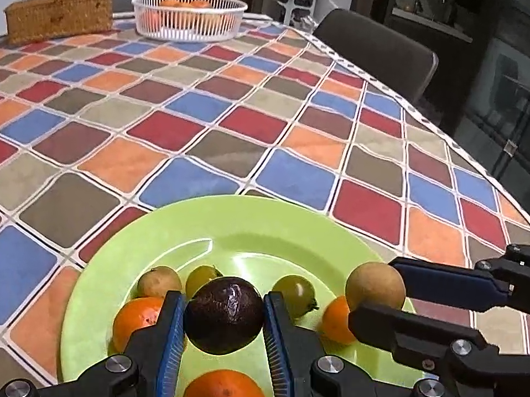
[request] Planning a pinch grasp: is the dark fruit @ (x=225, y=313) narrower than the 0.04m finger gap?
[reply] Yes.
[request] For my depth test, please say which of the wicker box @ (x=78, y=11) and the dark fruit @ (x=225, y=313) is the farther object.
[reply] Comparing how far the wicker box @ (x=78, y=11) and the dark fruit @ (x=225, y=313) are from the camera, the farther is the wicker box.
